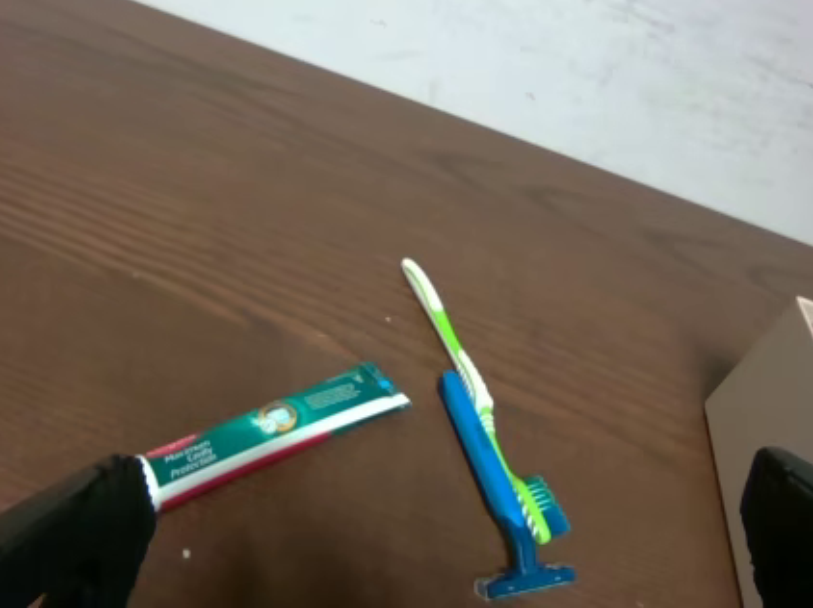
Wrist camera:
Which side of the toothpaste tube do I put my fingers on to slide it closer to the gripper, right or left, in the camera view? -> left
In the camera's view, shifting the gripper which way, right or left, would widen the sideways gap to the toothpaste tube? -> right
